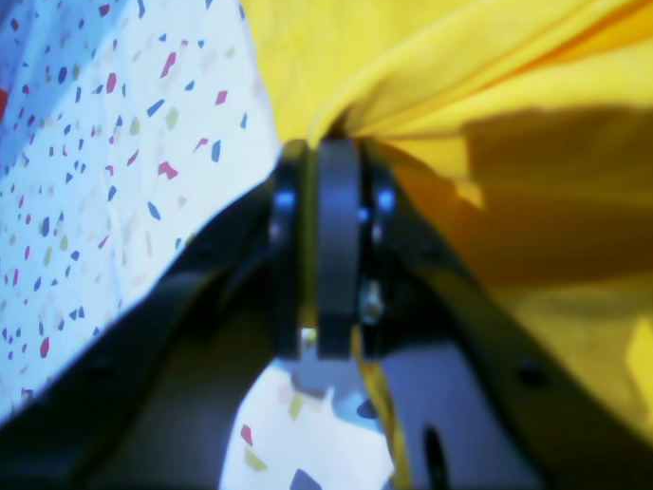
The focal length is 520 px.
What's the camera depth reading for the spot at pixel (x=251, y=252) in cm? Approximately 9.2 cm.
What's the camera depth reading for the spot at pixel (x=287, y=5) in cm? Approximately 20.4 cm.
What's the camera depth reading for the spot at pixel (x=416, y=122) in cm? Approximately 13.1 cm.
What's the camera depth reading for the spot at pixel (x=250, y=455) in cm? Approximately 19.5 cm.
